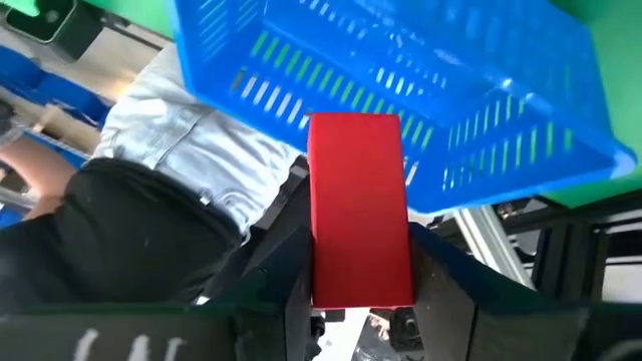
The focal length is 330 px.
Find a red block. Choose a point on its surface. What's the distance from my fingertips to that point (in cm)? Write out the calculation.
Where the fingertips would meet: pixel (354, 238), depth ≈ 10.9 cm
Red block: pixel (358, 221), depth ≈ 9.4 cm
Ahead = object depth − fingertip depth = 9.4 − 10.9 = -1.5 cm
Right of the fingertips ≈ 0.0 cm
Down from the fingertips ≈ -0.8 cm
Straight-line distance = √(ahead² + right² + down²) = √((-1.5)² + 0.0² + (-0.8)²) = 1.7 cm
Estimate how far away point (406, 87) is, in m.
0.18
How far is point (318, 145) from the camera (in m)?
0.10
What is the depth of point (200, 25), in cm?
13.2
